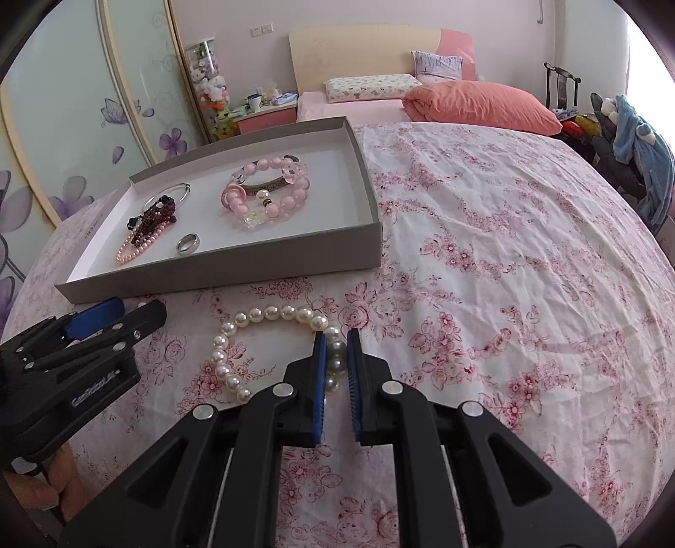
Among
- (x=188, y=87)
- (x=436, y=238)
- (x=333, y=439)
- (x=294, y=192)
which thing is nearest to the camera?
(x=333, y=439)

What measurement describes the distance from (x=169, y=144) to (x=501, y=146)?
1.889 meters

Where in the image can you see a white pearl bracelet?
(262, 342)

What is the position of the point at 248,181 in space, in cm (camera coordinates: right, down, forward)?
(-8.6, -8.9, 23.1)

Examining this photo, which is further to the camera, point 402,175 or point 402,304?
point 402,175

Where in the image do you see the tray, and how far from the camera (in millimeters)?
[219, 270], 146 millimeters

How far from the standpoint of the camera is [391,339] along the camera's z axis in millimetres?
127

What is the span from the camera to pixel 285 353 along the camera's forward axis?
129 mm

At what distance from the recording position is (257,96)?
62.12 inches

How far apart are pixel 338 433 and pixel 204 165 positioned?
0.327 meters

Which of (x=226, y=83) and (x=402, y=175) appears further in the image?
(x=226, y=83)

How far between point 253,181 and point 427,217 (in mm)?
164

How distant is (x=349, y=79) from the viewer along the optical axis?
4.858 ft

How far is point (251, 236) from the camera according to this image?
0.189 meters

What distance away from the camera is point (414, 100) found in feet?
3.427

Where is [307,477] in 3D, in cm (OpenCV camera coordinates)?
(-1.3, 9.0, 8.8)

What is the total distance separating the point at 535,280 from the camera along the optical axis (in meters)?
0.136

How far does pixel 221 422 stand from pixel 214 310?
98mm

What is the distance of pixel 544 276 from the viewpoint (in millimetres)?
136
